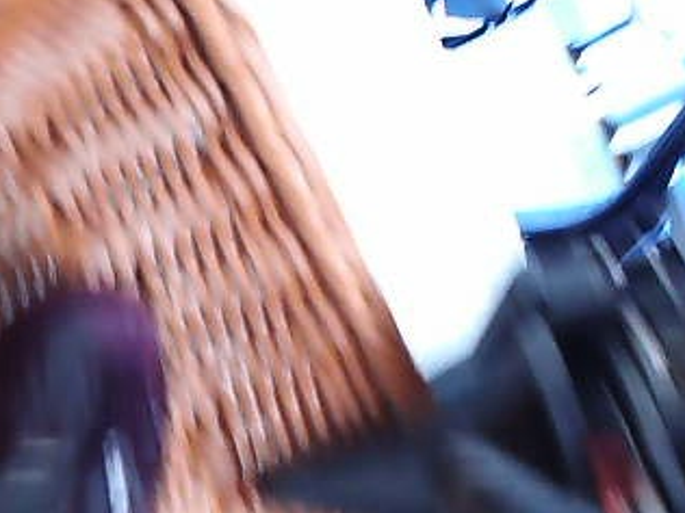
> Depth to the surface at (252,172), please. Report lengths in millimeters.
262 mm.
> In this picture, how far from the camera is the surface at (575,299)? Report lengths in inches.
10.5 in.
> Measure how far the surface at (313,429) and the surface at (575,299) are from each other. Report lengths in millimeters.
78 mm.
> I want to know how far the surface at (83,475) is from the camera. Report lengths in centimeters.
19.2 cm.
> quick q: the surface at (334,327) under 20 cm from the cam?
Nope.
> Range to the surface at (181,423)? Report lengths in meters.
0.263 m.
